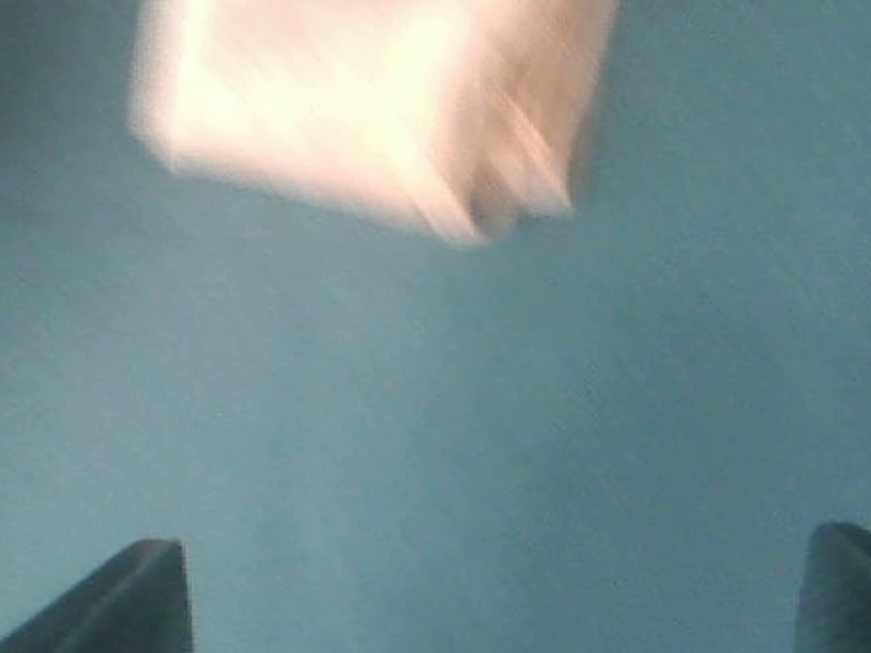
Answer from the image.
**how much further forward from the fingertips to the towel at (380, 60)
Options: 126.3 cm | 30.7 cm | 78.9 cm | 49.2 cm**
30.7 cm

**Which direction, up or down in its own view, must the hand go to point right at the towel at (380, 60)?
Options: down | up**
up

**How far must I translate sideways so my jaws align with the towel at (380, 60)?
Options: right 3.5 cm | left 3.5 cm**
left 3.5 cm

